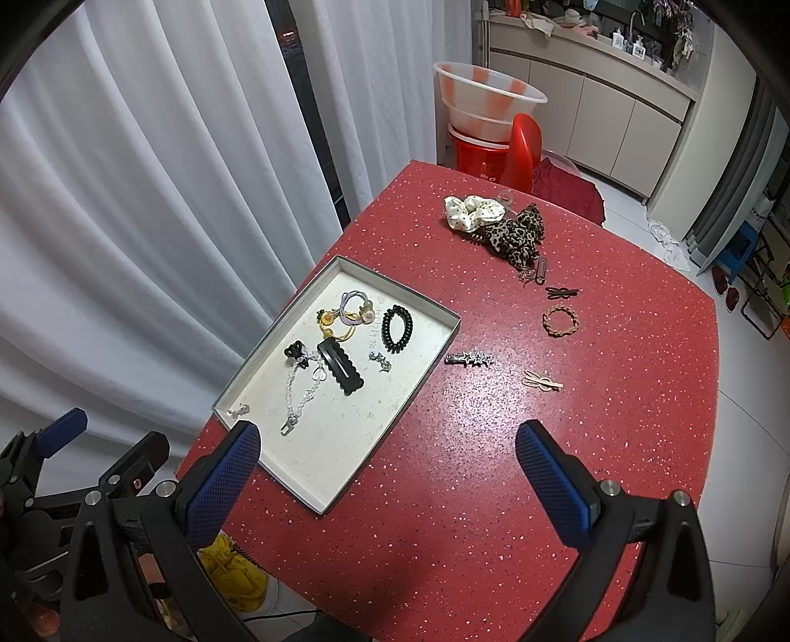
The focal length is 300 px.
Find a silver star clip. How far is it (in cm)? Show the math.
Pixel: (469, 359)
Edge pixels: (444, 359), (493, 359)
Size in pixels = 493 − 444 = 49 px
Actual size ≈ 6.4 cm
Depth = focal length × actual size ÷ size in pixels = 300 × 6.4 ÷ 49 = 39.2 cm
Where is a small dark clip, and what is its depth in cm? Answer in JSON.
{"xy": [562, 292], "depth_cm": 40.3}
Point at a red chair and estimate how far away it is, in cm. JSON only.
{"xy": [524, 148], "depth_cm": 68.4}
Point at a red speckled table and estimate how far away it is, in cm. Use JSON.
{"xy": [469, 469], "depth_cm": 32.1}
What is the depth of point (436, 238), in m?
0.48
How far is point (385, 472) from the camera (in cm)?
33.3
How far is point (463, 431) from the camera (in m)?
0.34
